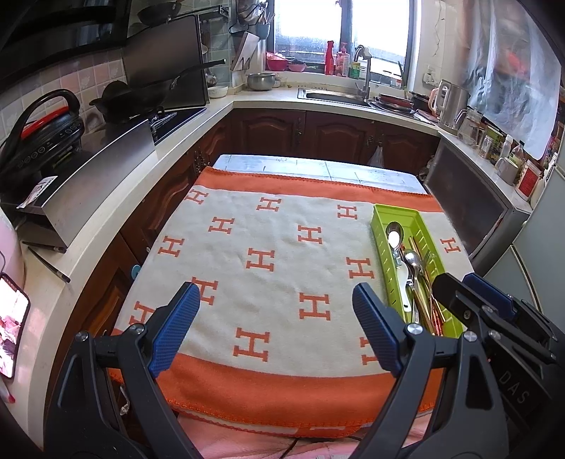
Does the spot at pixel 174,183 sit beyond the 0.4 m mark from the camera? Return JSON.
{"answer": true}
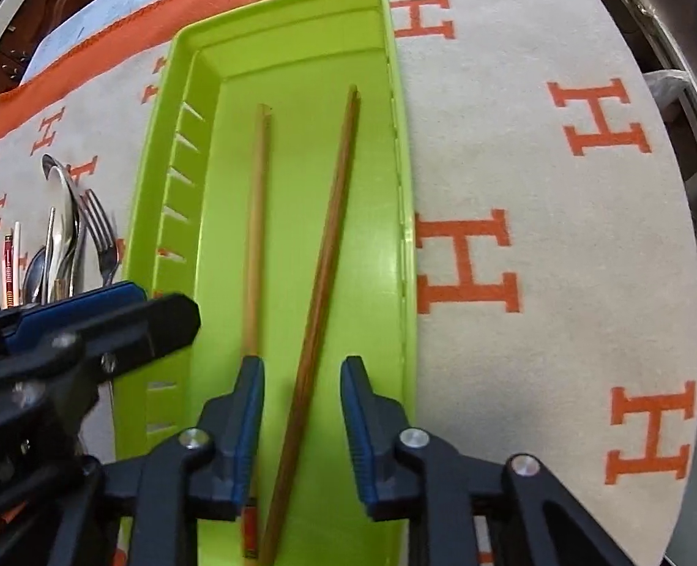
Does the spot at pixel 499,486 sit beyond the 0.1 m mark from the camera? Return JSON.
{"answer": false}
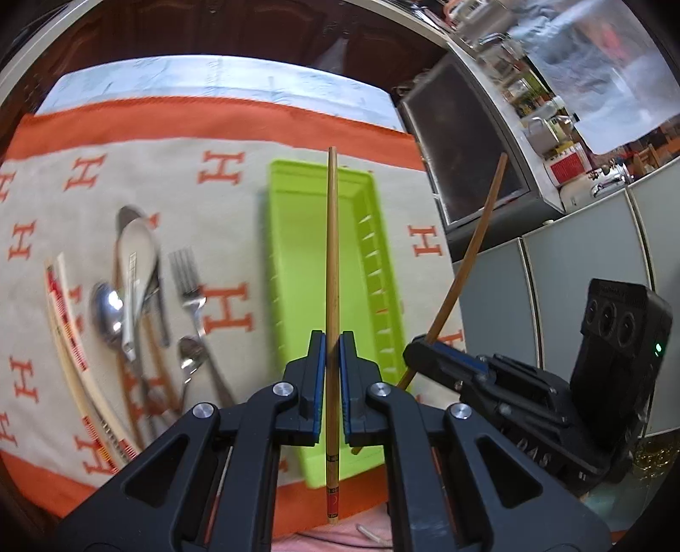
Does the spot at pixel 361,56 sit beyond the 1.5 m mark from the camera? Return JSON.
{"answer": false}
